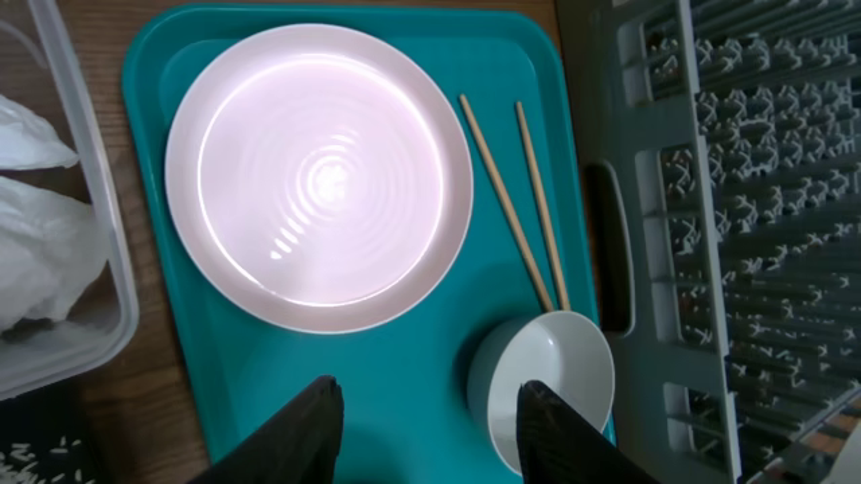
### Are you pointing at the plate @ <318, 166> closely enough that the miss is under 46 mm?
No.

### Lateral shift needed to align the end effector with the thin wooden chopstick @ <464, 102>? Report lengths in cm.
2.5 cm to the right.

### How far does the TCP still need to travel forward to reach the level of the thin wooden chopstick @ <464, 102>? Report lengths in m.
0.270 m.

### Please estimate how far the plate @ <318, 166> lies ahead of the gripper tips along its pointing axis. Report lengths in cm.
19.9 cm.

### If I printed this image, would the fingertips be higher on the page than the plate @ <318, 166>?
No.

